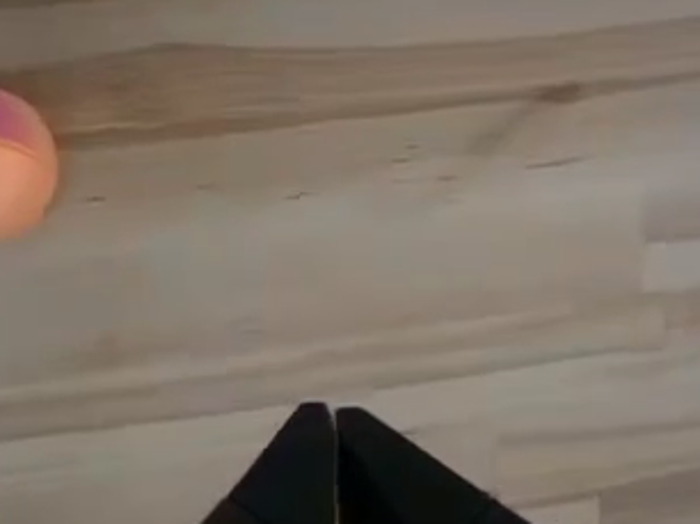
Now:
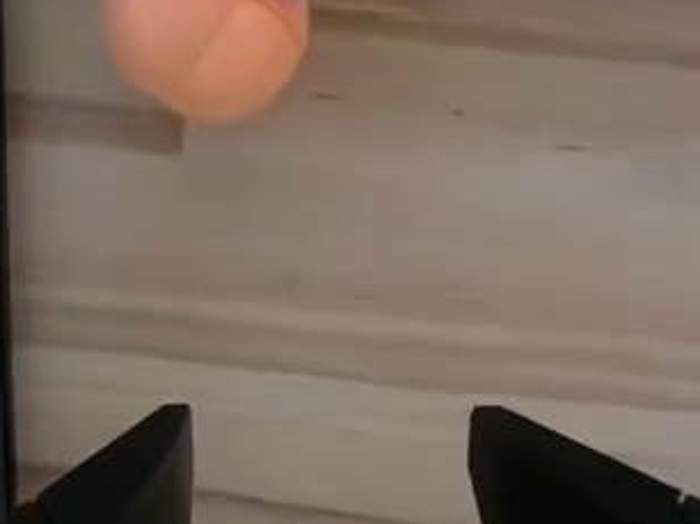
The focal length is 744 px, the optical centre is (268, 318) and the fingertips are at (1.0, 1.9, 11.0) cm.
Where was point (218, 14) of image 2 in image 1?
out of view
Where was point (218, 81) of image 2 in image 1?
out of view
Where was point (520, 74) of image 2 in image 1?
[241, 150]
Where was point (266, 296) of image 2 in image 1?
[95, 366]
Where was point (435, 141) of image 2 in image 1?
[193, 214]
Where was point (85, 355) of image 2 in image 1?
out of view
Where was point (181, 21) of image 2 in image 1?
out of view
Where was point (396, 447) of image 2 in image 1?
[239, 464]
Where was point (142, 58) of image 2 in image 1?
out of view
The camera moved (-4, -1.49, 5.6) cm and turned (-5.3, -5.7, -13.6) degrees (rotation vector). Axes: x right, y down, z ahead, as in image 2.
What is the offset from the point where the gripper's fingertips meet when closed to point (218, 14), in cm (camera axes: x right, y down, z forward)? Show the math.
In image 1: out of view, so can't triangulate
Estimated depth ≈ 17.7 cm
Right of the camera = (x - centre x) * depth / focal length = (218 - 268) * 17.7 / 744 = -1.2 cm
Down from the camera = (y - centre y) * depth / focal length = (14 - 318) * 17.7 / 744 = -7.2 cm
From the fingertips = (right, down, depth) - fingertips = (-1.2, -7.2, 17.7) - (1.0, 1.9, 11.0) = (-2.2, -9.1, 6.7) cm
Between the fingers? no
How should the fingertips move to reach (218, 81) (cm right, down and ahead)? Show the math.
In image 1: out of view, so can't triangulate
Estimated depth ≈ 18.6 cm
Right of the camera = (x - centre x) * depth / focal length = (218 - 268) * 18.6 / 744 = -1.3 cm
Down from the camera = (y - centre y) * depth / focal length = (81 - 318) * 18.6 / 744 = -5.9 cm
From the fingertips = (right, down, depth) - fingertips = (-1.3, -5.9, 18.6) - (1.0, 1.9, 11.0) = (-2.3, -7.8, 7.6) cm
Between the fingers? no
